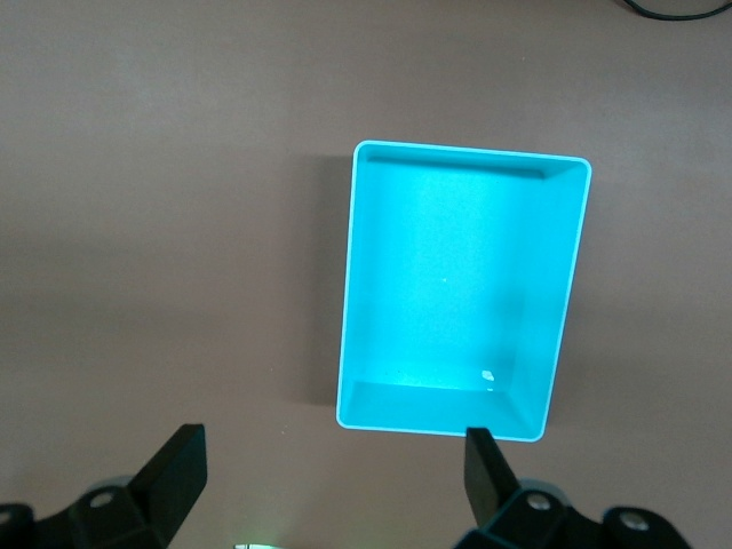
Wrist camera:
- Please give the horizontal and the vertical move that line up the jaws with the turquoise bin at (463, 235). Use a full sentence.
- For a straight-on approach to the turquoise bin, shift the end effector 0.135 m to the right and 0.065 m up.
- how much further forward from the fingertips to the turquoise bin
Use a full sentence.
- In the gripper's forward direction, the gap from the tips to the turquoise bin measures 0.406 m.
